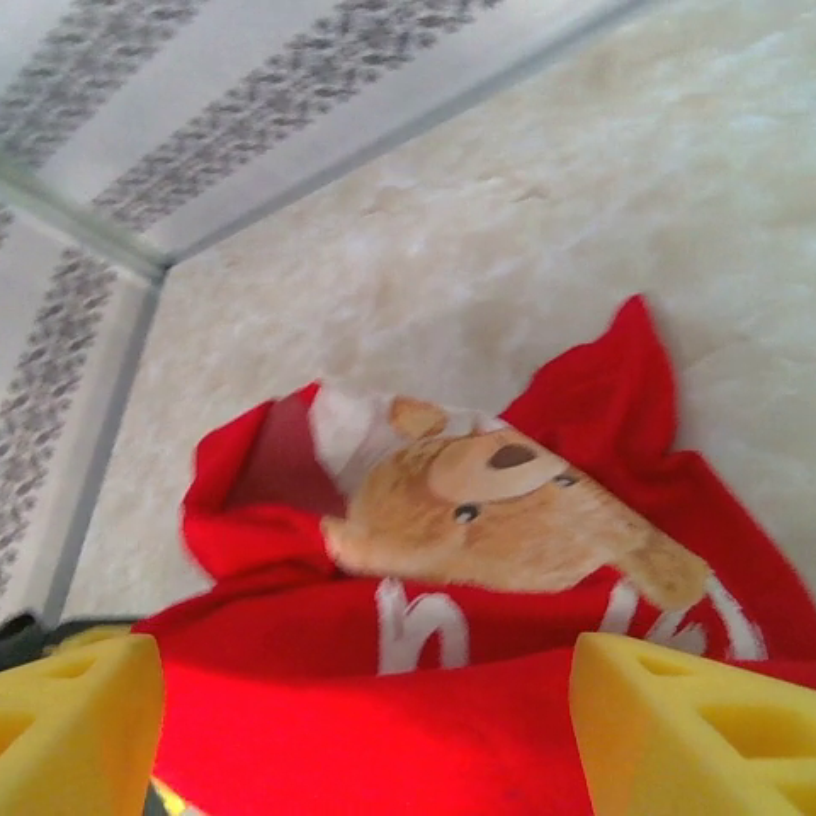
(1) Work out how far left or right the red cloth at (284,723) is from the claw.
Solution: left by 19 millimeters
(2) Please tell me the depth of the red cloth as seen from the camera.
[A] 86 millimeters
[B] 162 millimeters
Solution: B
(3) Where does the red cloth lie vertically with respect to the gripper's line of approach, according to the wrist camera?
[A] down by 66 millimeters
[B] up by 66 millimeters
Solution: A
